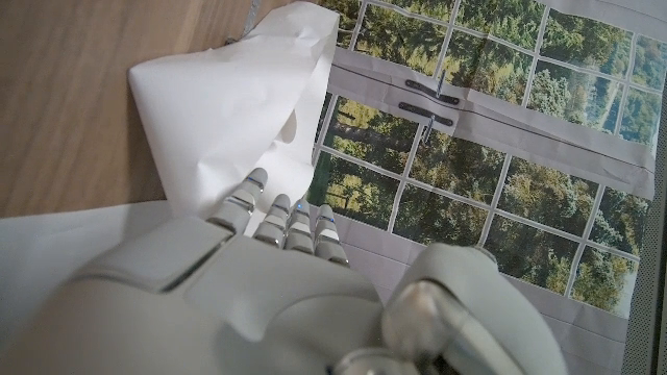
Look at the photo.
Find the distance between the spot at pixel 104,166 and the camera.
Depth: 121 mm.
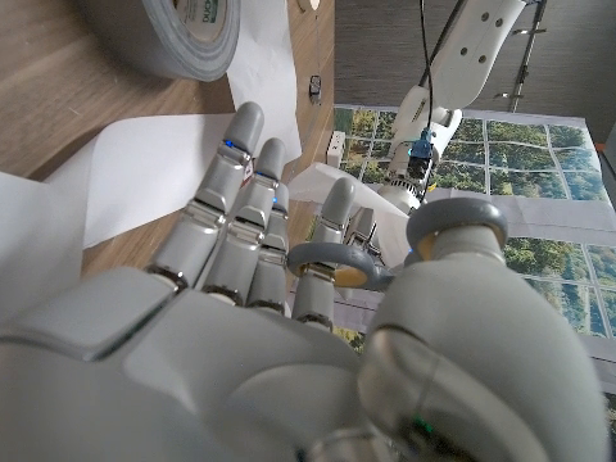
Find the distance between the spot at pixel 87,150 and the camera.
Depth: 173 mm.
